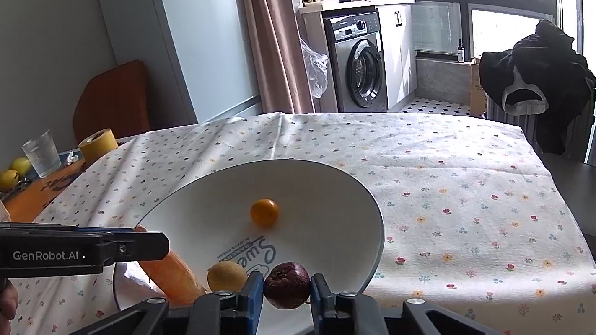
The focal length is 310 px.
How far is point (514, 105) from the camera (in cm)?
81.5
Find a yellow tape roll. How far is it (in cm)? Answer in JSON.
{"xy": [102, 143], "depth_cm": 52.9}
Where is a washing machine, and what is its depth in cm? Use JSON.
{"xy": [353, 35], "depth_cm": 156.8}
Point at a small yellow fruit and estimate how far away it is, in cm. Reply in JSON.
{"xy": [22, 165], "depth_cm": 64.5}
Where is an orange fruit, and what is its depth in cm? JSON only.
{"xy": [264, 212], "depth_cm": 26.6}
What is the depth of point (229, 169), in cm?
30.4
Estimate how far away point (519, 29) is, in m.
1.676
